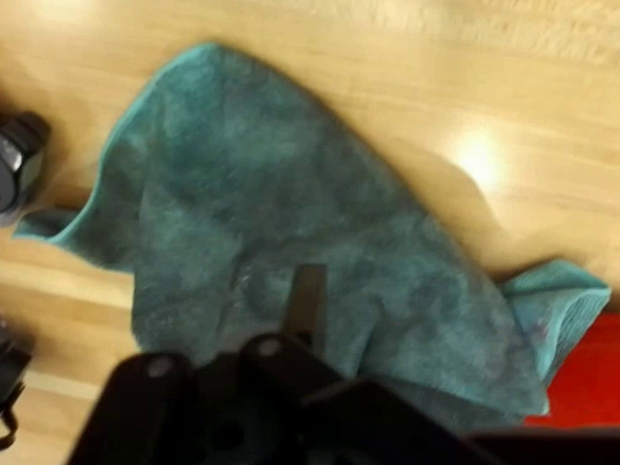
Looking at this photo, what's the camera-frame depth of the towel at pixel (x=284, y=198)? about 32.3 centimetres
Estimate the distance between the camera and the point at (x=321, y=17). about 28.9 centimetres
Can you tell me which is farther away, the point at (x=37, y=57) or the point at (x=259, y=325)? the point at (x=37, y=57)
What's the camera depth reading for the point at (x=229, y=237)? about 33.6 centimetres
